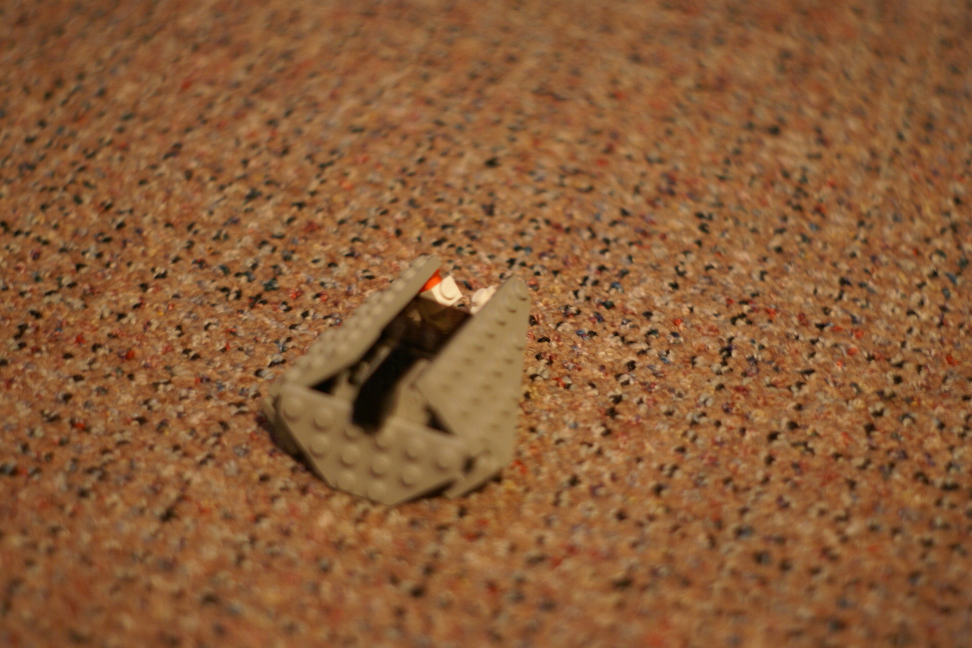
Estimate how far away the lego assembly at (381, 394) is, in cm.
52.4
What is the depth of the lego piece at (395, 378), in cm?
52.4
